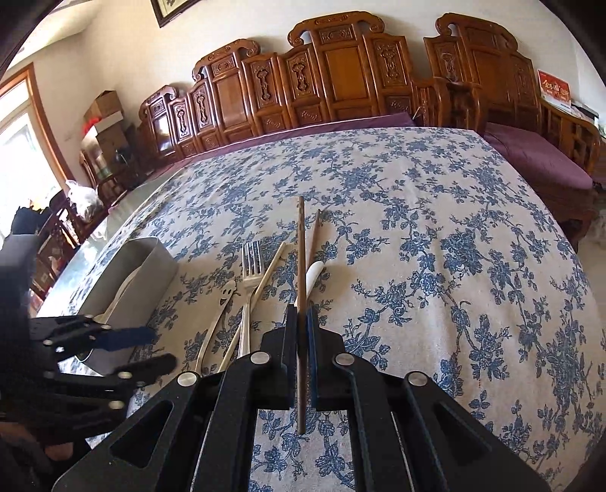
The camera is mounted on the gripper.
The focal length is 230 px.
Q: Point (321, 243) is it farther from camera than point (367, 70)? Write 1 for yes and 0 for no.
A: 0
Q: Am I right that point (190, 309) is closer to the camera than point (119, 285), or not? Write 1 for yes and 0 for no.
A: 1
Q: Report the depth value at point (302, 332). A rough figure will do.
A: Around 11 cm.
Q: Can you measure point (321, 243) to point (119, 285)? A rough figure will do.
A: Around 34 cm.
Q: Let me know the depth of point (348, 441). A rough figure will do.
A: Around 12 cm.
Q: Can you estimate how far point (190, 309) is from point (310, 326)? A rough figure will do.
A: Around 20 cm.
